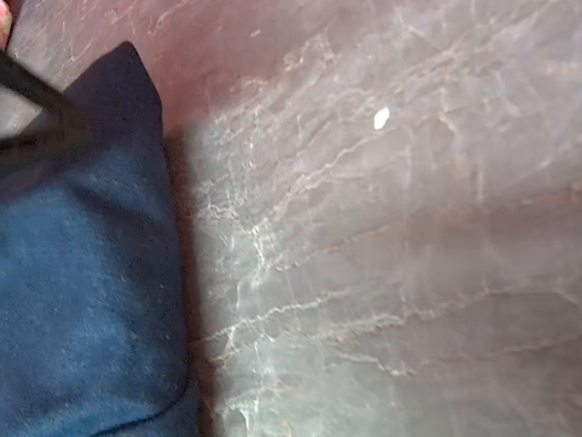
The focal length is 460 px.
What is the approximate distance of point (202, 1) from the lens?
0.29m

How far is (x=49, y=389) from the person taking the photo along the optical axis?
18.9cm

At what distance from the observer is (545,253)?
5.68 inches

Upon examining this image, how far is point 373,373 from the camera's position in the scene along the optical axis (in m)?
0.16

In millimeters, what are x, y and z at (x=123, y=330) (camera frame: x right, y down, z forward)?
(-70, 43, 180)

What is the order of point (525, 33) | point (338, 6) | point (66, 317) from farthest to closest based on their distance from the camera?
point (338, 6), point (66, 317), point (525, 33)

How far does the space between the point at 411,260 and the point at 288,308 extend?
5.3 centimetres

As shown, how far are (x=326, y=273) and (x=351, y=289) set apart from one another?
0.041 ft

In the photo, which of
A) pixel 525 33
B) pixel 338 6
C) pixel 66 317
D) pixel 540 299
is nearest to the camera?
pixel 540 299

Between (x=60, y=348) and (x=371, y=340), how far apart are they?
136 millimetres

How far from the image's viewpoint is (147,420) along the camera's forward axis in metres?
0.17

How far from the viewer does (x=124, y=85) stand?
22.7 cm

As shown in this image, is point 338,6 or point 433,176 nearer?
point 433,176

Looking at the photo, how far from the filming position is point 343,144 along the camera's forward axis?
0.649ft

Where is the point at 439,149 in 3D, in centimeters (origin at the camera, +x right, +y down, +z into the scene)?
(5.2, -2.2, 17.3)

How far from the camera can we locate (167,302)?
19.7cm

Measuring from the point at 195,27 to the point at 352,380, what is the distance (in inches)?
8.70

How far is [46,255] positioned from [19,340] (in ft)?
0.15

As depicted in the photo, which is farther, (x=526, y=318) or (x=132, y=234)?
(x=132, y=234)

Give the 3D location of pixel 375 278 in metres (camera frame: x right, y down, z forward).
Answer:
(0.030, 0.021, 0.172)

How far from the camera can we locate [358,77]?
0.668 feet

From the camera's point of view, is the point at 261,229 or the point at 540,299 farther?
the point at 261,229
